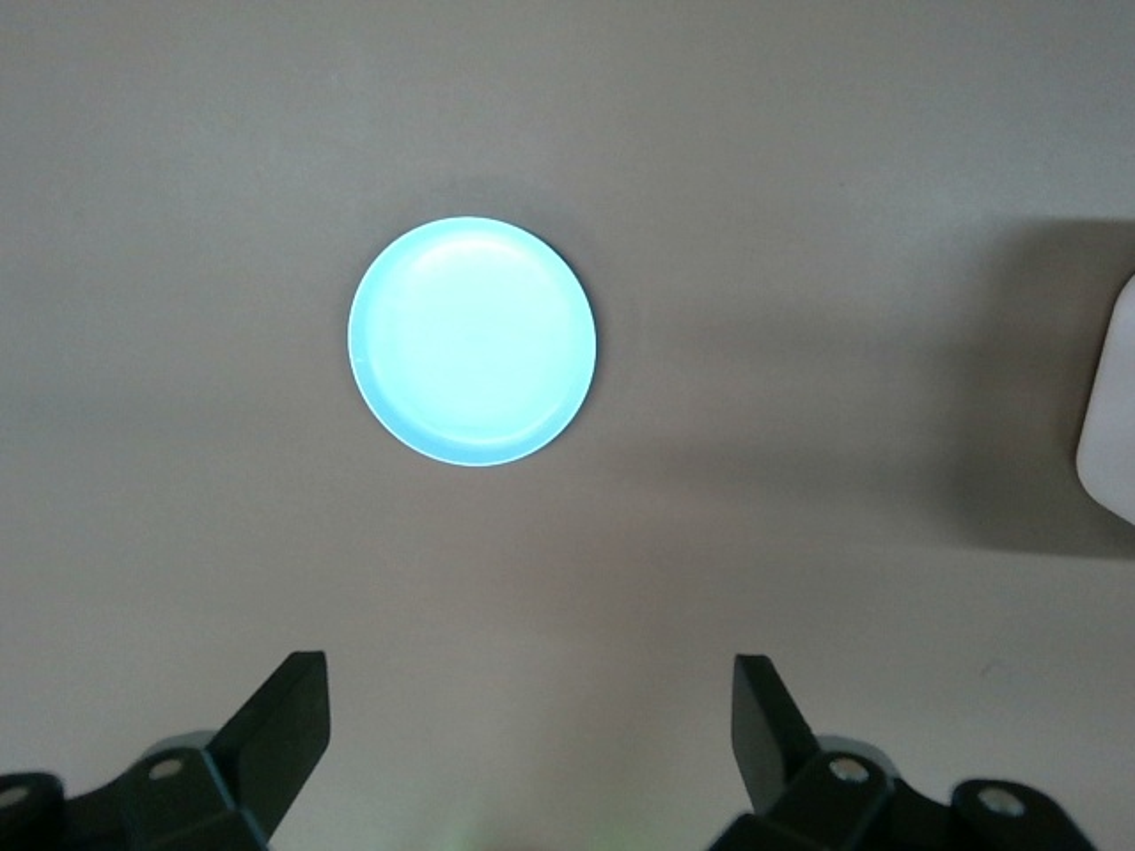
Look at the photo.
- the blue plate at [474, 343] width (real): 19cm
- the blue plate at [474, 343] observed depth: 52cm
